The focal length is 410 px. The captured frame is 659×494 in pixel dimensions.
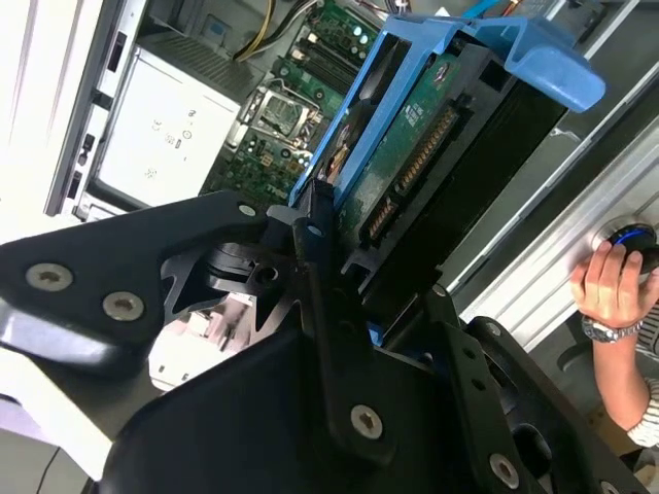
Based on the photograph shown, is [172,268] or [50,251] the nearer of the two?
[50,251]

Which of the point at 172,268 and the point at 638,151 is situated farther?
the point at 638,151

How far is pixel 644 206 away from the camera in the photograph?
0.521 m

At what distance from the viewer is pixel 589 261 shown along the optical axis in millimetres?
547

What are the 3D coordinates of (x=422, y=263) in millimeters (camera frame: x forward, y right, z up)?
(117, 27, -5)

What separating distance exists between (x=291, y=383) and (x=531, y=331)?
657 millimetres

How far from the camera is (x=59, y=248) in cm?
7.2

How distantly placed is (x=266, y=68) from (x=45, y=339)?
41.6 cm

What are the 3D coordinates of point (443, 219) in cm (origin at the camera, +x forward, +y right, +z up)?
(11.0, 3.1, 0.7)

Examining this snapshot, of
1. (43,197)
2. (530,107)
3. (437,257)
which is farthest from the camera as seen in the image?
(43,197)

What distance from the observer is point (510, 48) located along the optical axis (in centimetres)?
9.8

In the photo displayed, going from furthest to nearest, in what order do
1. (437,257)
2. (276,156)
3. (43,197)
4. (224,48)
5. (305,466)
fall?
(276,156), (224,48), (43,197), (437,257), (305,466)

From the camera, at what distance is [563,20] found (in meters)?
0.280

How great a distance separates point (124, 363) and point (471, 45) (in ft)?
0.345

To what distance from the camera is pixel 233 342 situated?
2.032ft

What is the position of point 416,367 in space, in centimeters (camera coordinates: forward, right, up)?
(9.1, 2.0, -2.7)

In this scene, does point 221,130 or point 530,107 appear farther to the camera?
point 221,130

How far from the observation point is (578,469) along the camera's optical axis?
0.262 ft

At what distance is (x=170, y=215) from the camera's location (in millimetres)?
94

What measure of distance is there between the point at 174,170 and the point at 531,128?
0.940 ft

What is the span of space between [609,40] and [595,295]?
321 mm

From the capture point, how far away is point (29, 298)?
6.1 centimetres

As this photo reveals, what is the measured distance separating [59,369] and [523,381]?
0.102 meters
